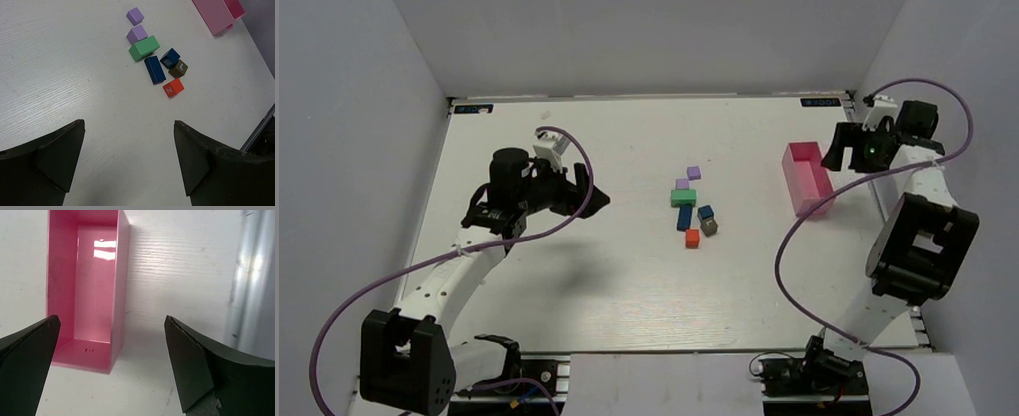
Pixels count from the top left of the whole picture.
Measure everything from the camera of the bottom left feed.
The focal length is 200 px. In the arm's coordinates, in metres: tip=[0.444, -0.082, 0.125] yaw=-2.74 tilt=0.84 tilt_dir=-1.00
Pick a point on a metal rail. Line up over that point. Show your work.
Metal rail: pixel (255, 260)
Where the gripper would land: (131, 306)
Error right in the picture ≈ 0.148 m
Error up in the picture ≈ 0.057 m
Picture right, in the arm's axes = (cos(yaw), sin(yaw)) = (cos(-2.74), sin(-2.74)) = (-0.920, -0.391)
Picture up, in the arm's axes = (-sin(yaw), cos(yaw)) = (0.391, -0.920)
Move = error right × picture right + error up × picture up = 0.148 × (-0.920, -0.391) + 0.057 × (0.391, -0.920) = (-0.114, -0.110) m
Goal = tip + move = (0.444, -0.082) + (-0.114, -0.110) = (0.330, -0.192) m
Distance to move = √((-0.114)² + (-0.110)²) = 0.158 m
Lined up to begin with (within 0.02 m)? 0.158 ≥ 0.02, so no
